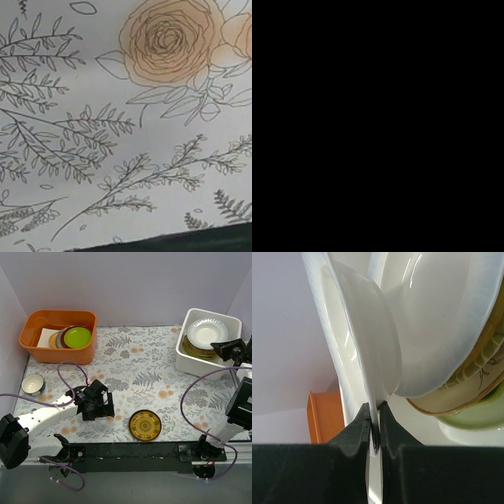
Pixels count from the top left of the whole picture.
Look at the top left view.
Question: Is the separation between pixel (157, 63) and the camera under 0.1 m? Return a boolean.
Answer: false

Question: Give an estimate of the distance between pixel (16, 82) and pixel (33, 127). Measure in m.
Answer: Best guess: 0.022 m.

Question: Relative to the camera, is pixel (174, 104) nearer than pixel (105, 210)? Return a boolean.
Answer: true

